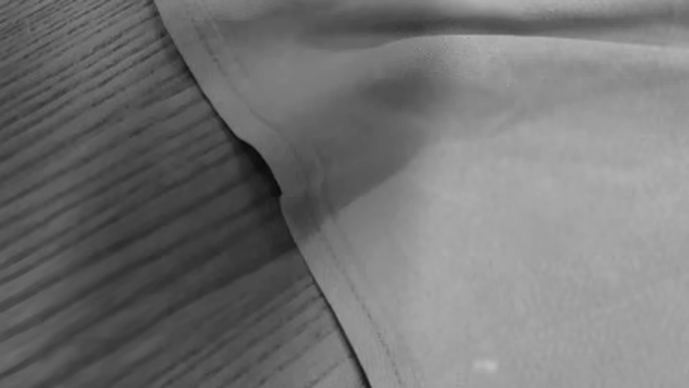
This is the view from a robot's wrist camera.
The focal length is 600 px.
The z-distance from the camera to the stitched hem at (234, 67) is 20.5 centimeters.
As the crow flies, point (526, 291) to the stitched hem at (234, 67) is 12.2 centimeters.
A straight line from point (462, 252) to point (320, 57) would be 8.2 centimeters long.
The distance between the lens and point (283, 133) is 20.1 centimeters.
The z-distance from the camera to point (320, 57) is 21.0 centimeters.
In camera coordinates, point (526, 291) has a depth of 19.8 centimeters.
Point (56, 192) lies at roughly 18.6 centimeters from the camera.
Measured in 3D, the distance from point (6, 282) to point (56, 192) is 3.2 centimeters.
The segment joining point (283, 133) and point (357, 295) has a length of 5.9 centimeters.
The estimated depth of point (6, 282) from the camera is 17.8 centimeters.
